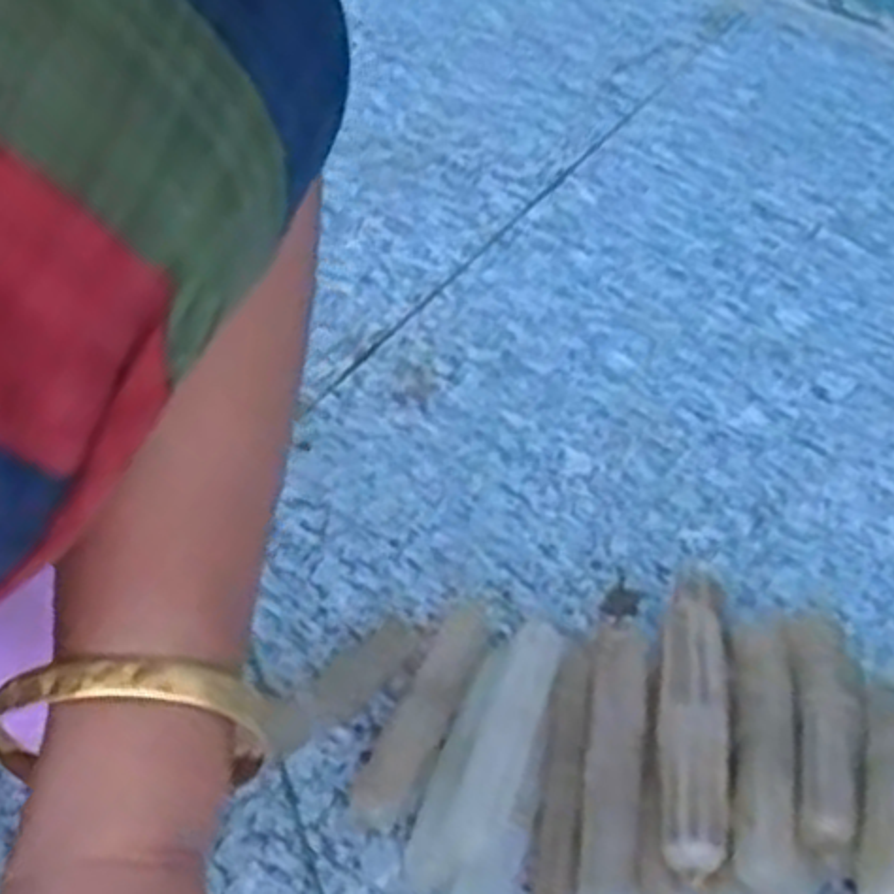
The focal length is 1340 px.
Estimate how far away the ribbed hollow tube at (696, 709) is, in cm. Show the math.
Edge pixels: (692, 571), (692, 884)
Physical size ≈ 10.5 cm
Apparent size = 884 − 571 = 313 px
Distance = focal length × physical size / apparent size = 1340 × 10.5 / 313 = 45.0 cm
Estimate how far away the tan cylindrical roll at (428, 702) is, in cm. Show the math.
Edge pixels: (477, 604), (366, 826)
Physical size ≈ 9.1 cm
Apparent size = √((477 − 366)² + (826 − 604)²) = 248 px
Distance = focal length × physical size / apparent size = 1340 × 9.1 / 248 = 49.2 cm
